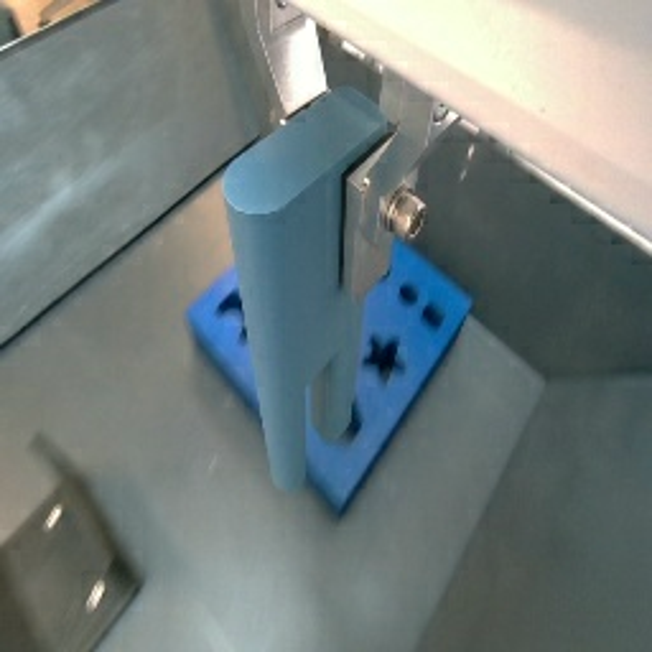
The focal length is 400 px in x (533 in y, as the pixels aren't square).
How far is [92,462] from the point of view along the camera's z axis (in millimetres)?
413

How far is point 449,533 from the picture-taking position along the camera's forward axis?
0.390 m

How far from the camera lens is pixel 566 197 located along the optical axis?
1.262ft

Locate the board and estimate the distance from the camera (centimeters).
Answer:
(408, 385), 40.2 centimeters

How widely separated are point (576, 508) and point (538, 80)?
364 mm

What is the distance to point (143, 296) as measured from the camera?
503 millimetres

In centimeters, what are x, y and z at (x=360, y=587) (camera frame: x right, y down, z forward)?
(3.9, 18.3, 36.9)

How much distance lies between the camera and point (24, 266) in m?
0.472

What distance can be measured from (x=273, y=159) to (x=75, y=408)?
42.6cm

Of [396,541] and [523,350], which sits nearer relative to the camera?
[396,541]

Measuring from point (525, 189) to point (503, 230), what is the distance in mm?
41

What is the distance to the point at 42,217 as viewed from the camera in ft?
1.580

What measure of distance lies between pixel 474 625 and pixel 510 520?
83mm

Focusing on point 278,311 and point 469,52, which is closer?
point 469,52

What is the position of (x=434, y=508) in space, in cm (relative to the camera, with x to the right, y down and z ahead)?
(11.7, 13.8, 40.0)

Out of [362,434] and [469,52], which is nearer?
[469,52]

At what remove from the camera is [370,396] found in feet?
1.300

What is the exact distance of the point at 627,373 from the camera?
39.8cm
